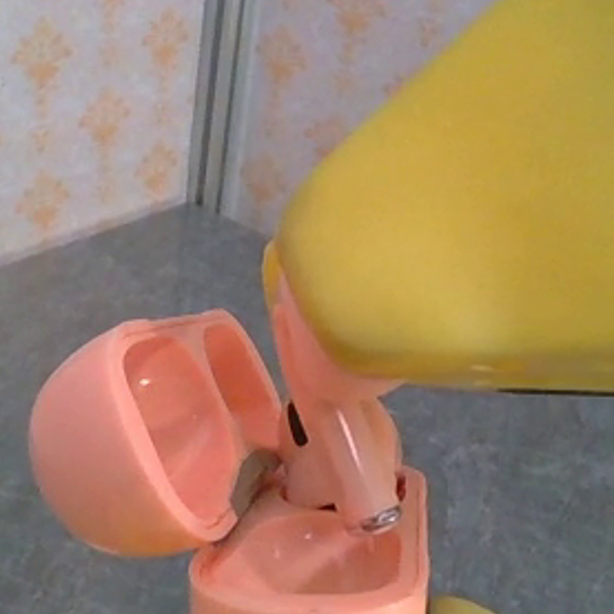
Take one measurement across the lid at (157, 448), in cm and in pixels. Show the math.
Real size ≈ 2.1 cm
Edge pixels: (141, 323), (172, 553)
Apparent size = √((172 - 141)² + (553 - 323)²) = 232 px
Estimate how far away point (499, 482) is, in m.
0.569
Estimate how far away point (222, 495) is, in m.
0.082
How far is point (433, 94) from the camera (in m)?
0.066
